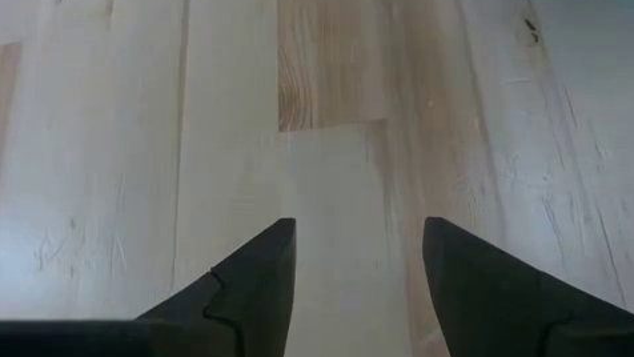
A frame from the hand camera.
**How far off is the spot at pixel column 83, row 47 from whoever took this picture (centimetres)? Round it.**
21 cm.

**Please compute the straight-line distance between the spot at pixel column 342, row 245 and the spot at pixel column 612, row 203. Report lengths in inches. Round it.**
4 in.

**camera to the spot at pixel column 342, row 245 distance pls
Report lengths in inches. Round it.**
6 in.

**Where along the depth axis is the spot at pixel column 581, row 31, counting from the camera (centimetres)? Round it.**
16 cm.

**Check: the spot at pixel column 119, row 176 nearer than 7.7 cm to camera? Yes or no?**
No.

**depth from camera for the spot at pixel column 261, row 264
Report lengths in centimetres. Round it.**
8 cm.

